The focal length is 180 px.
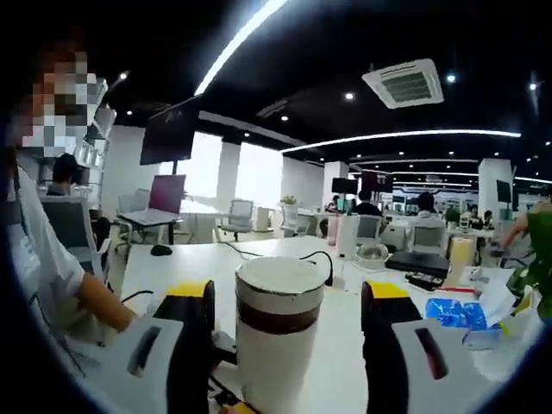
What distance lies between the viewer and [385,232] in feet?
7.817

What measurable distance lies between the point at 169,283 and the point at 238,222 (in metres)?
2.936

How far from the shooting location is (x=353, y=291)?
0.491 metres

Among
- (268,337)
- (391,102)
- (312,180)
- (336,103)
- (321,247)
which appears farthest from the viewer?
(312,180)

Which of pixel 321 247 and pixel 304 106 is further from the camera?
pixel 304 106

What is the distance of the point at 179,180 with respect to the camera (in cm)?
90.1

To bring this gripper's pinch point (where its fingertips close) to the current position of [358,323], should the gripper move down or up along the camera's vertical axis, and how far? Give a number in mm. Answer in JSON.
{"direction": "down", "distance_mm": 229}

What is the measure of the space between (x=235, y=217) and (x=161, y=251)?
2.698 meters

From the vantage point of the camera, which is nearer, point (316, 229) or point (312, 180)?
point (316, 229)

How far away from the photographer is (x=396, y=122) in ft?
10.603

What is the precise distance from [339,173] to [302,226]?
2927 millimetres

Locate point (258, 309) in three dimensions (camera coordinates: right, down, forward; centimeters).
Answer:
(-1.4, 5.7, 8.4)

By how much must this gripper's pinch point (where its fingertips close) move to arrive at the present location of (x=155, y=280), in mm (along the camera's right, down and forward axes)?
(-393, 179, 268)

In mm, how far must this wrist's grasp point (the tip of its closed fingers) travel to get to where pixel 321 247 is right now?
971

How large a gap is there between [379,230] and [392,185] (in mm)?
1287

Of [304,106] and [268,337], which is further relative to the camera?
[304,106]

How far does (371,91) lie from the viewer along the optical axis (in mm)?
2469

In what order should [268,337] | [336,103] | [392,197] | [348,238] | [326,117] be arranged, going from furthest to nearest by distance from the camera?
[392,197] > [326,117] > [336,103] > [348,238] > [268,337]

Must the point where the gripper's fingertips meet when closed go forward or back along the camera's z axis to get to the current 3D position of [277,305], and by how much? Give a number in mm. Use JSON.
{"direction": "back", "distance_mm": 47}

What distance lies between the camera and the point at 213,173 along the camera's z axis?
14.983ft

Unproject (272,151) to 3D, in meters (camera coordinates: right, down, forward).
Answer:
(-0.417, -1.677, 5.947)

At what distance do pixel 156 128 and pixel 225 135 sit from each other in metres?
4.205

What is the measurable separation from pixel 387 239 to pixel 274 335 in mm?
2767

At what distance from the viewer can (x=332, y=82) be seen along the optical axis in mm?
2470

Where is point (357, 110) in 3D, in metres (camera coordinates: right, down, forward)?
(1.489, -1.872, 3.220)

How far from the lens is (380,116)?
3.203 metres

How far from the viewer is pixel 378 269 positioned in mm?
670
